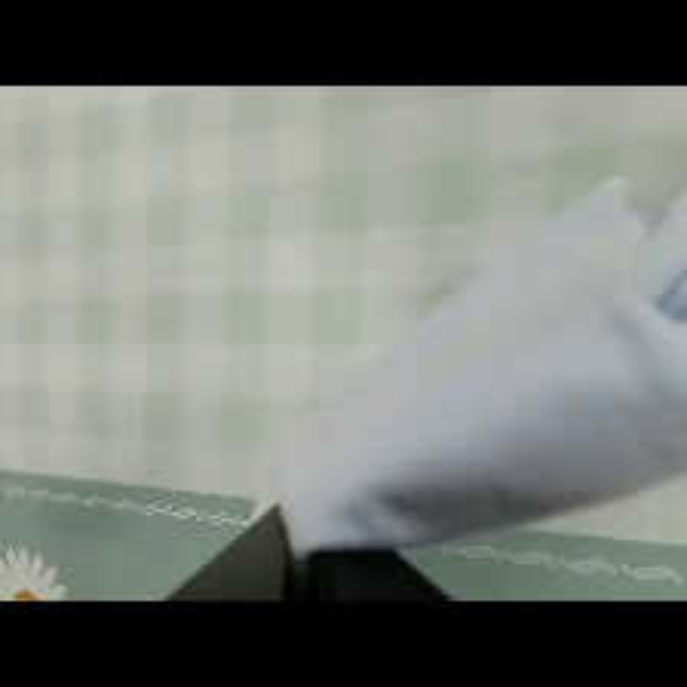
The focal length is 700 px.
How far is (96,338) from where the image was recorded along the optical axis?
2.056 ft

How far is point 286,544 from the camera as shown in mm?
162

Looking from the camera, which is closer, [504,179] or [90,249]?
[504,179]

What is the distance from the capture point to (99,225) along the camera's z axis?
2.013ft

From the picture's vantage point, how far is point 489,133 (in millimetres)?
447

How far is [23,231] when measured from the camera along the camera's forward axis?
0.659m

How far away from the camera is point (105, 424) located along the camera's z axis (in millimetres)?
621

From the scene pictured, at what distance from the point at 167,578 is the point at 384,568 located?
1.601ft

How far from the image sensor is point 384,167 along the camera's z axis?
483 mm

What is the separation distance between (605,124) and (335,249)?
18.7cm

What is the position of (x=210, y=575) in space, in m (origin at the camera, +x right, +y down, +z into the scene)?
(-0.018, 0.039, 0.141)

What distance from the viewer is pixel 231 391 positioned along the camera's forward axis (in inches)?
21.89

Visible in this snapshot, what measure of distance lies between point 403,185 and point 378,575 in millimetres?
381

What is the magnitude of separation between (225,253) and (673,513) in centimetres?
35.7

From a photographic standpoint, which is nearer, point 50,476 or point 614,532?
point 614,532

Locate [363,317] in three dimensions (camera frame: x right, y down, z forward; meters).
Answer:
(0.046, -0.046, 0.499)

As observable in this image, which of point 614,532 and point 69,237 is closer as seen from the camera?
point 614,532

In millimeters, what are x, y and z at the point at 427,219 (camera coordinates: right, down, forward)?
(87, -109, 471)

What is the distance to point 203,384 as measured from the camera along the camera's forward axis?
568 millimetres

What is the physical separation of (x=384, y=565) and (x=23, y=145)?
628mm

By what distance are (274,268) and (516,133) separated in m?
0.193
